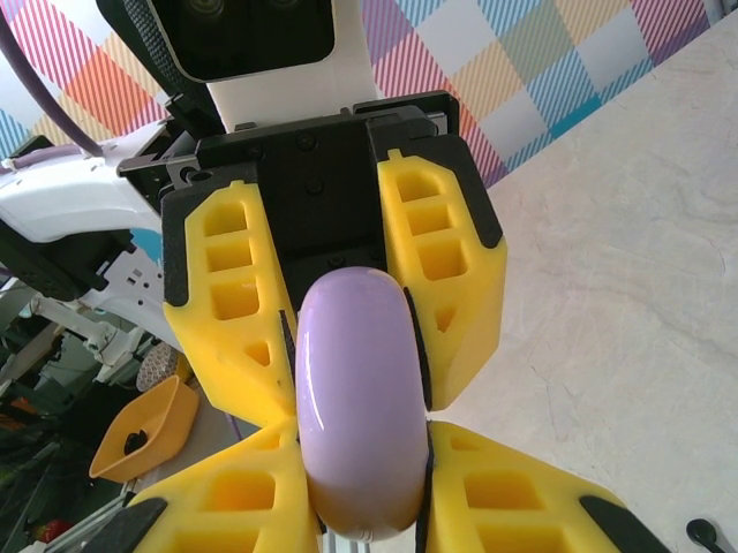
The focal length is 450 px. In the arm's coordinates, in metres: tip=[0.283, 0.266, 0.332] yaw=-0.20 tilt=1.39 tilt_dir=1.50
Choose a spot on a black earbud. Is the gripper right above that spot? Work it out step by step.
Black earbud: pixel (700, 530)
Where the gripper would land: below the picture
Offset right in the picture ≈ 0.037 m
Offset up in the picture ≈ 0.077 m
Picture right, in the arm's axes = (cos(yaw), sin(yaw)) = (cos(-0.20), sin(-0.20)) = (0.980, -0.199)
Picture up, in the arm's axes = (-sin(yaw), cos(yaw)) = (0.199, 0.980)
Move = offset right × picture right + offset up × picture up = 0.037 × (0.980, -0.199) + 0.077 × (0.199, 0.980) = (0.052, 0.068) m
New position = tip + move = (0.283, 0.266) + (0.052, 0.068) = (0.335, 0.334) m
Distance to move = √(0.052² + 0.068²) = 0.086 m
Lined up (within 0.02 m)? 0.086 ≥ 0.02, so no
